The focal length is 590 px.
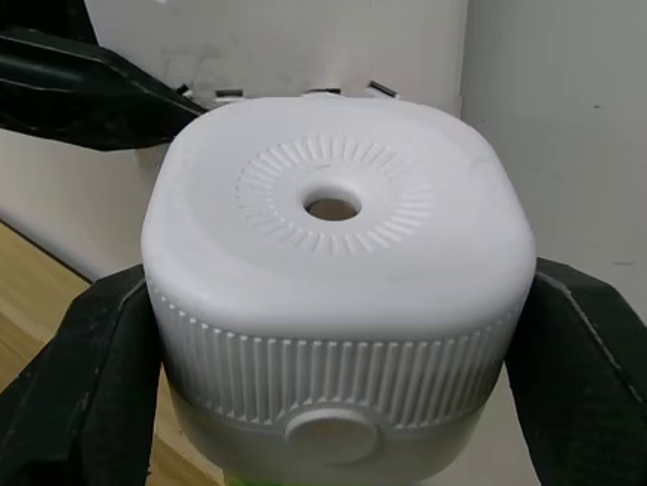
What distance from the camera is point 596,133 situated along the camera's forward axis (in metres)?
0.157

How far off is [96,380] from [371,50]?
100mm

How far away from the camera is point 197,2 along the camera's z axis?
0.130m

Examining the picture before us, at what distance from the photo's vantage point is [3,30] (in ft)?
0.437

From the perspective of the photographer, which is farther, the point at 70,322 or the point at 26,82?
the point at 26,82

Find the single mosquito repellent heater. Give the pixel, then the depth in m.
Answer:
(338, 262), 0.076 m

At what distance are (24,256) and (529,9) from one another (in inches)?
16.14

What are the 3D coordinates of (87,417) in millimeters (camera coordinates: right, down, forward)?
(-25, 19, 61)

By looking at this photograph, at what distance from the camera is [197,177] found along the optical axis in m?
0.089

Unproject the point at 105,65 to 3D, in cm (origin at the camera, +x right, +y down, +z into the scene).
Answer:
(-5.2, -4.2, 13.4)

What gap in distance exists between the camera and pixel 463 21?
13.0cm

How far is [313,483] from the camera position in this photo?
0.282 ft

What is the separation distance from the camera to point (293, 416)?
7.8 centimetres

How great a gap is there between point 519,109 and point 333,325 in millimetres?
114

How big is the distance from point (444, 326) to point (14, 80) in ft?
0.377

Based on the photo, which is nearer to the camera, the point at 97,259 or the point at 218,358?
the point at 218,358

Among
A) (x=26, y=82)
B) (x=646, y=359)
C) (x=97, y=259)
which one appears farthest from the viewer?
(x=97, y=259)

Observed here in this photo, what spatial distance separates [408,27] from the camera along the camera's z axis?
13.0 cm
